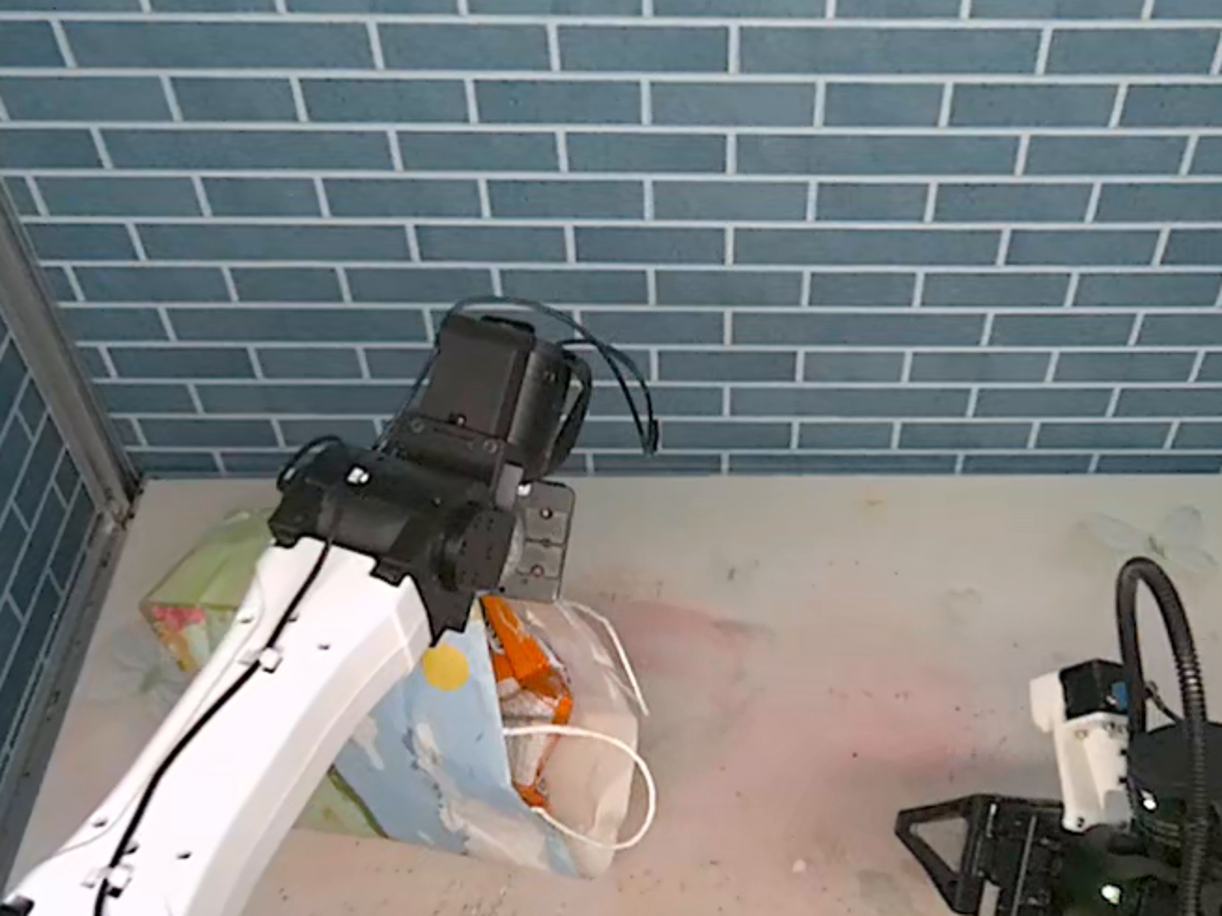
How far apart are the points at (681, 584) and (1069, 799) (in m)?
0.50
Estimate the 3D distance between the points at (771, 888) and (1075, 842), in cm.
31.1
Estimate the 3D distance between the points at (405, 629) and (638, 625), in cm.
60.5
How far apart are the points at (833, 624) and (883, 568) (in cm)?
8.2
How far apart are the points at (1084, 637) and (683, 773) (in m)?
0.36
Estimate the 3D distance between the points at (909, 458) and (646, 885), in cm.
49.9
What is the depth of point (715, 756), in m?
1.05
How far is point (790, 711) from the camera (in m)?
1.10
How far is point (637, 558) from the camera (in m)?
1.18
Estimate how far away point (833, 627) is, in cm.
115.4
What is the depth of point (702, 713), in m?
1.08
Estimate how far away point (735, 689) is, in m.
1.11
